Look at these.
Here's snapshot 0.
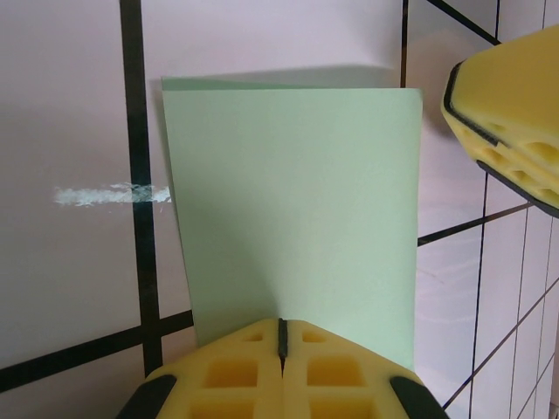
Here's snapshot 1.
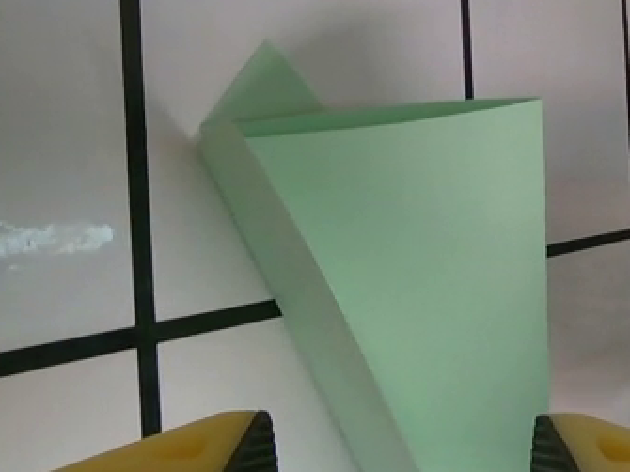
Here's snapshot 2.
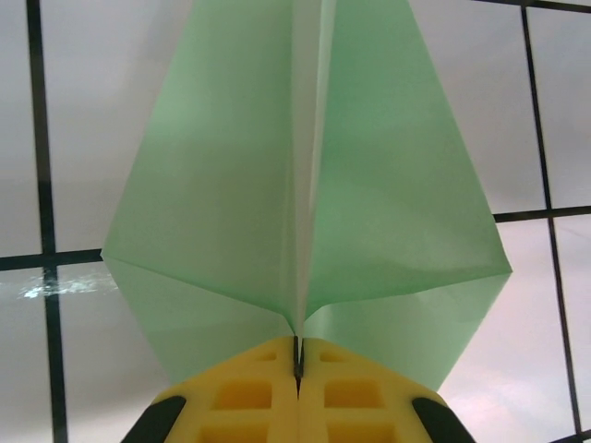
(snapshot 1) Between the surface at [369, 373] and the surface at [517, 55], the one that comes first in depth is the surface at [369, 373].
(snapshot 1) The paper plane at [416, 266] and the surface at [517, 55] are 10 cm apart.
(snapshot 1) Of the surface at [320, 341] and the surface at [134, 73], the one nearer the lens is the surface at [134, 73].
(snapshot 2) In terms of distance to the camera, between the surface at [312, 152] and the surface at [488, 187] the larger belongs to the surface at [488, 187].
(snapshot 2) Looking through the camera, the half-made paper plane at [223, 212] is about 12 cm away.
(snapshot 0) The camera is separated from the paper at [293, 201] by 10 cm.
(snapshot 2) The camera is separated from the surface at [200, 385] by 7 cm.
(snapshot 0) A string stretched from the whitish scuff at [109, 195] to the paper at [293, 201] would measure 5 cm.
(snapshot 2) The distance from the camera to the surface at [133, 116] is 12 cm.
